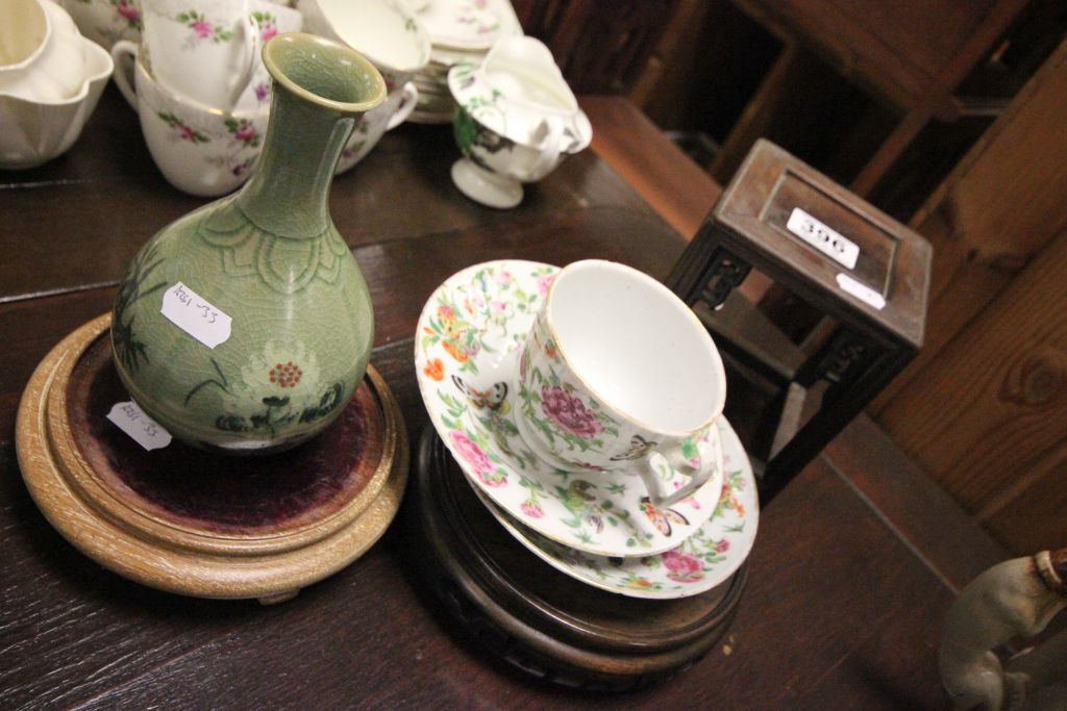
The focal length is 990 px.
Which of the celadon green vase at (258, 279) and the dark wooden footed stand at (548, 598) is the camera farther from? dark wooden footed stand
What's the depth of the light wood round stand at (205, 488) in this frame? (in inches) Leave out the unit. 15.9
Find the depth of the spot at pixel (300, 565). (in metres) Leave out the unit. 0.400
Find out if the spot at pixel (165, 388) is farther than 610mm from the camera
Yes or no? No
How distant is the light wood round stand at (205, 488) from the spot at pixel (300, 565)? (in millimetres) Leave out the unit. 50
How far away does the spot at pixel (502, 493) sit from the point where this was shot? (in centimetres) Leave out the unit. 42.4
